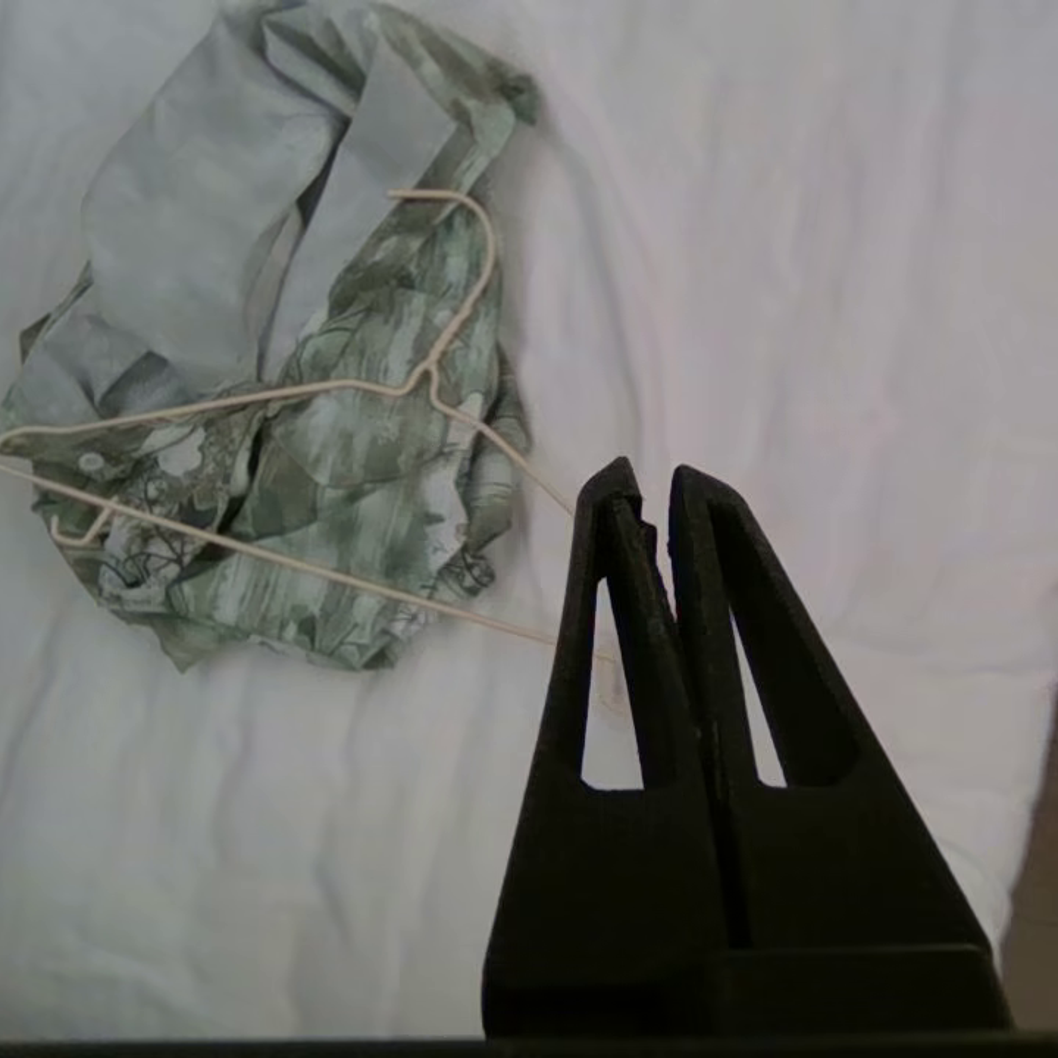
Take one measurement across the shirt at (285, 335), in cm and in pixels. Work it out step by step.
True size: about 26.3 cm
Endpoints: (31, 325), (501, 344)
Size in pixels = sqrt((501 - 31)^2 + (344 - 325)^2) = 470 px
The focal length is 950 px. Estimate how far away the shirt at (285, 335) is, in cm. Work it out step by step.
Depth = focal length * true size / size in pixels = 950 * 26.3 / 470 = 53.2 cm
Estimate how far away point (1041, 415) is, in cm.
52.4
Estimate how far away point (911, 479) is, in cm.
52.2
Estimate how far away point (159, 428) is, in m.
0.501
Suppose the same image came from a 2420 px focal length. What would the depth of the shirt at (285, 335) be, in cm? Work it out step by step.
Depth = focal length * true size / size in pixels = 2420 * 26.3 / 470 = 135.4 cm
